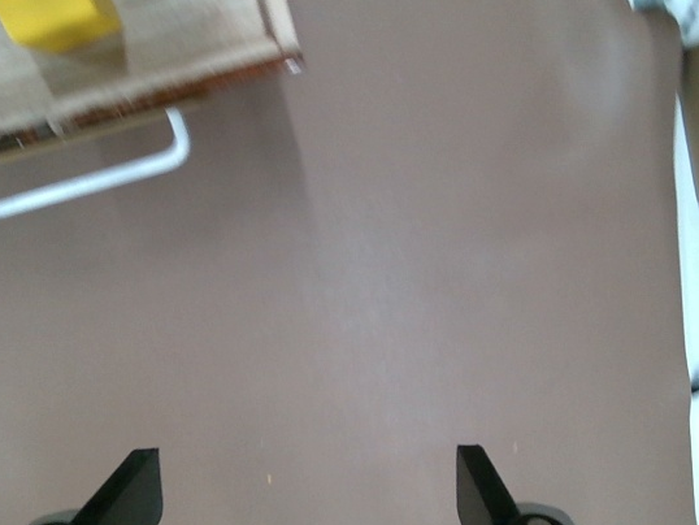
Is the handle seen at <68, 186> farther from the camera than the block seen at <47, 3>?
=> yes
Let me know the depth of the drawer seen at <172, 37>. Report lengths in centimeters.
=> roughly 32 cm
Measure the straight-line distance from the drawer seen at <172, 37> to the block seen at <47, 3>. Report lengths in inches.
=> roughly 3 in
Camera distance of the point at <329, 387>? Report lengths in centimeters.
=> roughly 52 cm
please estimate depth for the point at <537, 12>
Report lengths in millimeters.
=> roughly 462 mm
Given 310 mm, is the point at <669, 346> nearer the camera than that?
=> no
